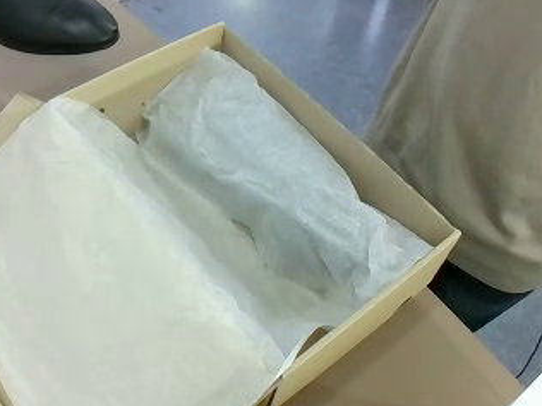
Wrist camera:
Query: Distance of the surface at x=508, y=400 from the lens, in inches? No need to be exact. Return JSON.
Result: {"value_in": 22}
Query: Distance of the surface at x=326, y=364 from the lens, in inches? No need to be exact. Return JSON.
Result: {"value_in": 21}
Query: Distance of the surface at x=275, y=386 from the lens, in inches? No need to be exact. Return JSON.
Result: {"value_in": 17}
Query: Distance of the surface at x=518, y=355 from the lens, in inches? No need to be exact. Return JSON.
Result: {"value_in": 61}
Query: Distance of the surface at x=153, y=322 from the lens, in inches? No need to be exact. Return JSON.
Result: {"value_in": 18}
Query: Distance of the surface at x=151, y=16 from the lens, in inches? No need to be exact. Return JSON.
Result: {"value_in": 90}
